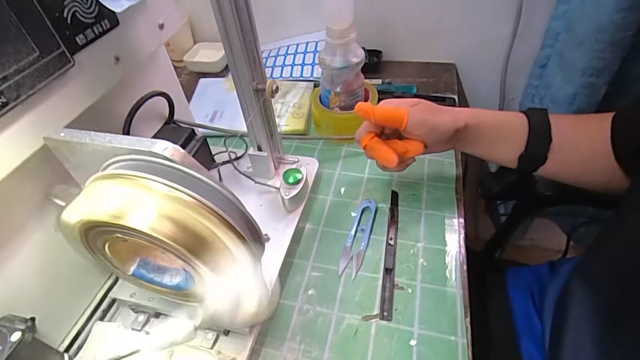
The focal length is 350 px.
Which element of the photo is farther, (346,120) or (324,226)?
(346,120)

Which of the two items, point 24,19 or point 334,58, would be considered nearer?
point 24,19

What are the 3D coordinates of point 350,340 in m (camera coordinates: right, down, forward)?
(0.028, 0.148, 0.326)

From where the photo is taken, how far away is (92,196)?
0.21 m

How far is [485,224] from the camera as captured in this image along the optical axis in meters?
0.94

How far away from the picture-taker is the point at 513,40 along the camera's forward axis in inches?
24.09

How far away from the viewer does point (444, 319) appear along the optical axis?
0.34 metres

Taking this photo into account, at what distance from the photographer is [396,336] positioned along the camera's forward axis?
0.33 metres

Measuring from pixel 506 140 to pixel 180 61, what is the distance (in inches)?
24.29

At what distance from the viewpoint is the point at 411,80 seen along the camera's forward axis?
0.62 metres

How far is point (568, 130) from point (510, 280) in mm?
195

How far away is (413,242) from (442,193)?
87 mm

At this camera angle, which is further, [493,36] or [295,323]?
[493,36]

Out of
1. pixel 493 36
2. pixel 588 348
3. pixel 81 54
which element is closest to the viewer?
pixel 81 54

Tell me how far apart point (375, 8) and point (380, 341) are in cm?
51.9

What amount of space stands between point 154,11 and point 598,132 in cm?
48.1

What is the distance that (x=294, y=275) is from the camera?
379 mm

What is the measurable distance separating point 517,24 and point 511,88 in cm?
12.0

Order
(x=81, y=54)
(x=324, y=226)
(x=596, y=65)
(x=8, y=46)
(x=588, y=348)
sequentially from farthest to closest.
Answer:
(x=596, y=65) → (x=324, y=226) → (x=588, y=348) → (x=81, y=54) → (x=8, y=46)

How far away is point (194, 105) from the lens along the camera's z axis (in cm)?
60.1

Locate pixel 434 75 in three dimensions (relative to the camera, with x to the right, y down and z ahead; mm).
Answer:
(203, -186, 626)

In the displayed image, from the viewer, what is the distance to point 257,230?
0.23 meters

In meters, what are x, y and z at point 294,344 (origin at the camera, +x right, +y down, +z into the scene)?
(-0.024, 0.153, 0.329)
